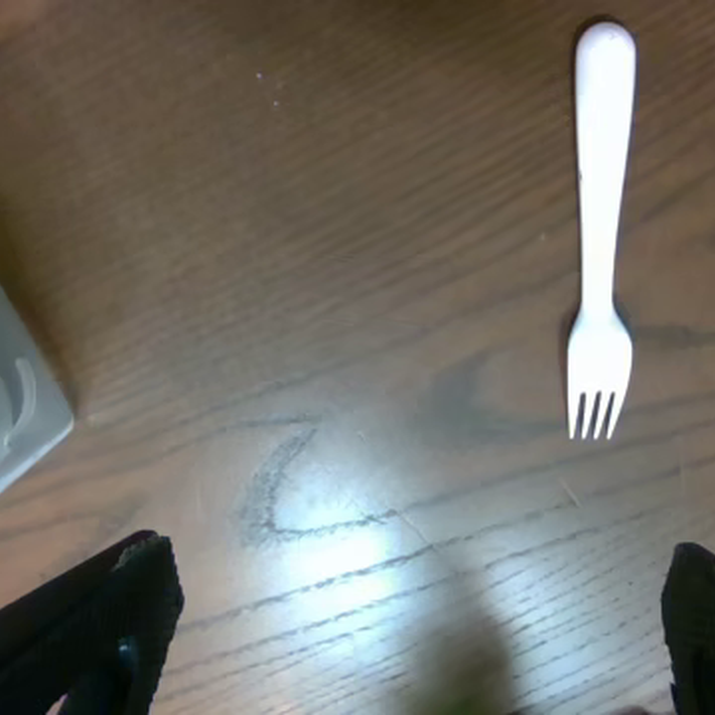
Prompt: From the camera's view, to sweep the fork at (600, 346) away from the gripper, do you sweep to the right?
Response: yes

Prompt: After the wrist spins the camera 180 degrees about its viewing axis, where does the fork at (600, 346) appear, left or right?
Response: left

